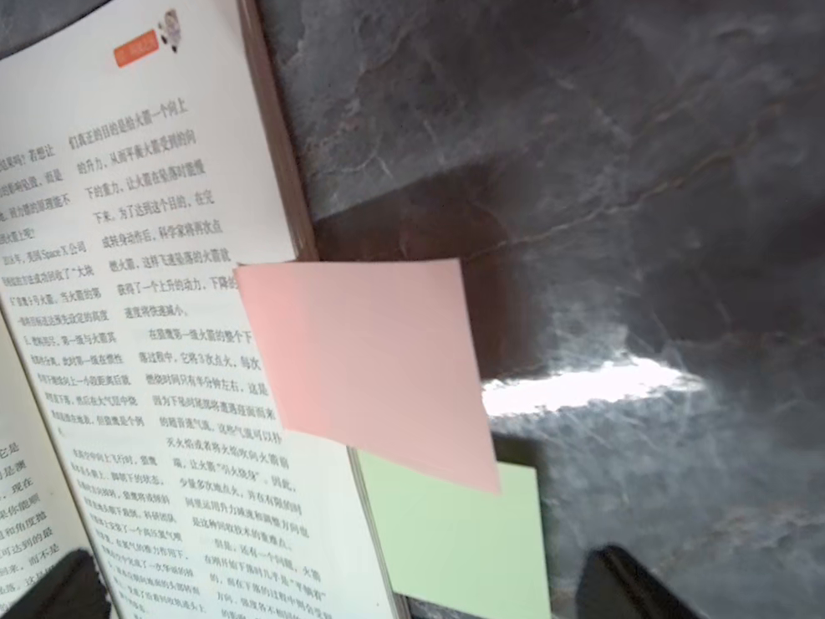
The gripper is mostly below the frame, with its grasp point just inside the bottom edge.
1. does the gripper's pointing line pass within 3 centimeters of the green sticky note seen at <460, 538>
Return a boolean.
false
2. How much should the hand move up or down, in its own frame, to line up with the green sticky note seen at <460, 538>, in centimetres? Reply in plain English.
For the arm to point straight at the green sticky note seen at <460, 538>, its up/down shift in the gripper frame is 5.1 centimeters down.
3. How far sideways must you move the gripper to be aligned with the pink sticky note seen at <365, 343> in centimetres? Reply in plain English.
The lateral shift required before the jaws line up with the pink sticky note seen at <365, 343> is 0.7 centimeters to the right.
